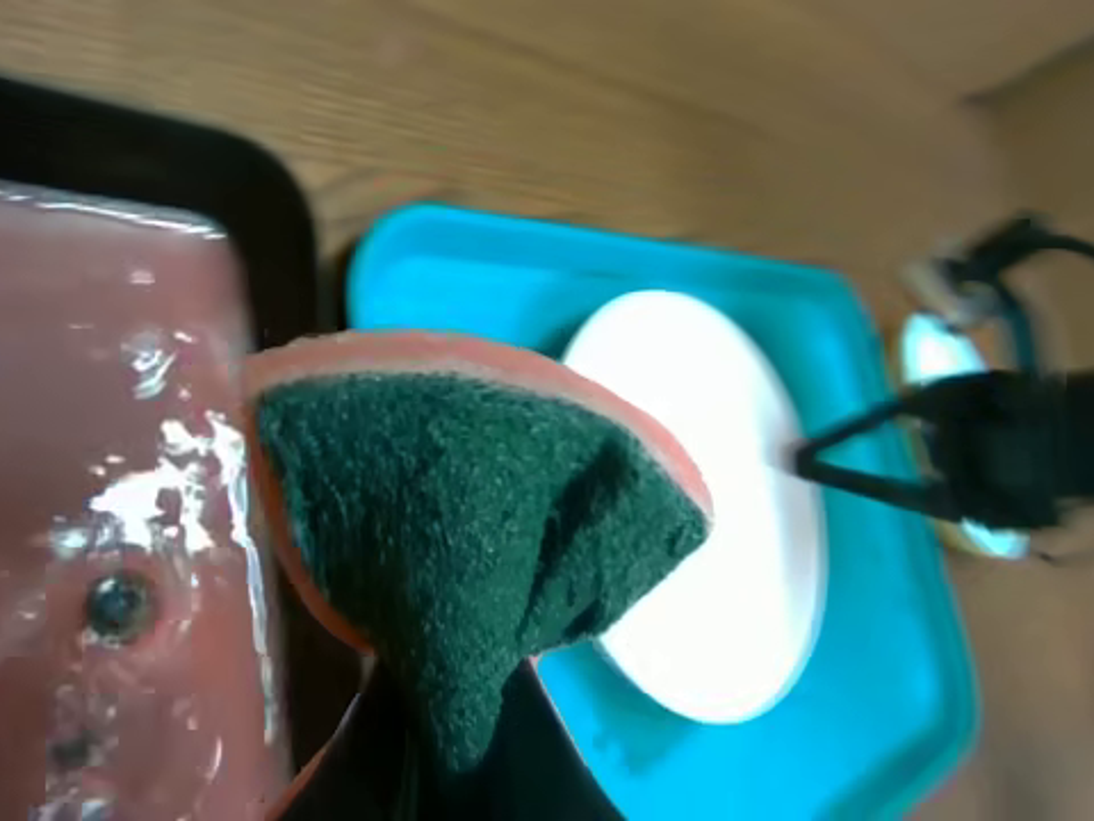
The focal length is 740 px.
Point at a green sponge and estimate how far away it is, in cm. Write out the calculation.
Pixel: (488, 514)
Endpoints: (334, 377), (567, 642)
Span in the image = sqrt((567 - 334)^2 + (642 - 377)^2) = 353 px
True span ≈ 3.9 cm
Depth = focal length * true span / span in the image = 740 * 3.9 / 353 = 8.2 cm
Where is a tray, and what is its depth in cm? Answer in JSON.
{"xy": [500, 277], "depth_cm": 31.4}
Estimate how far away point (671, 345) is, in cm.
35.9
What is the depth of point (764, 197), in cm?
49.2
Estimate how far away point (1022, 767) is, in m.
0.503
